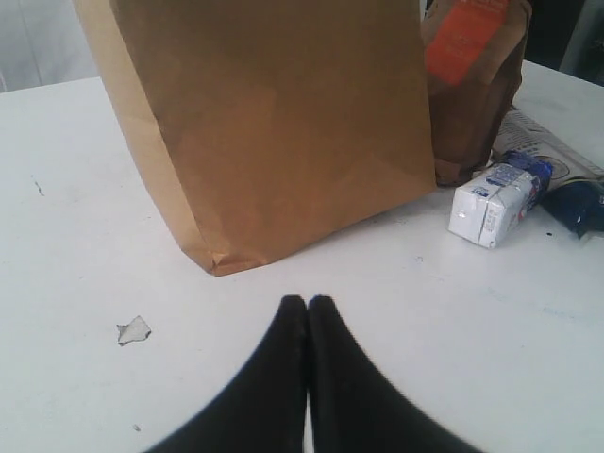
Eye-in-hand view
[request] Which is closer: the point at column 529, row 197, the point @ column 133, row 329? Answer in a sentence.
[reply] The nearer one is the point @ column 133, row 329.
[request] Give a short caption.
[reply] Paper bags and small items on a white table
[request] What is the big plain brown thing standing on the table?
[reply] It looks like a brown paper bag.
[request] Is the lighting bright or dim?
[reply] The scene is fairly bright, with soft, even light.
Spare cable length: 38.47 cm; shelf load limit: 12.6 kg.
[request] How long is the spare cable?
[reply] The spare cable is 38.47 cm long.
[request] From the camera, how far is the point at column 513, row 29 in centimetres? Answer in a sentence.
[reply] I'd estimate 36.5cm.
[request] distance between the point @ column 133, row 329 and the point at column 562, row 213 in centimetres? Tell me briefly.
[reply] Best guess: 36.5cm.
